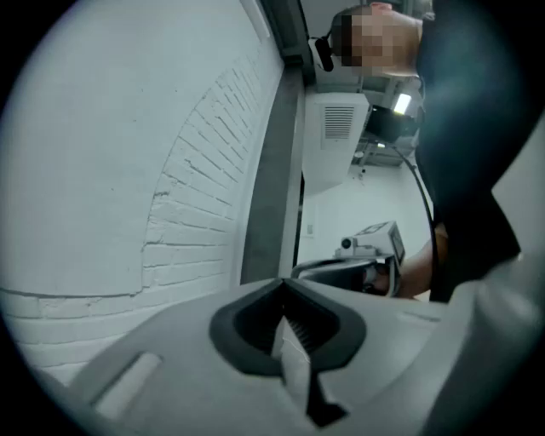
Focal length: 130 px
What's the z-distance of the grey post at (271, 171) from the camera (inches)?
28.6 inches.

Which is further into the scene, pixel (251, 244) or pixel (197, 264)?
Pixel (251, 244).

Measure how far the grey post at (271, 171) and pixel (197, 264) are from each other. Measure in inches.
23.6 inches.

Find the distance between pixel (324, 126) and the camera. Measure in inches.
69.3 inches.

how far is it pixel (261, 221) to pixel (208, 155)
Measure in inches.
15.6 inches.

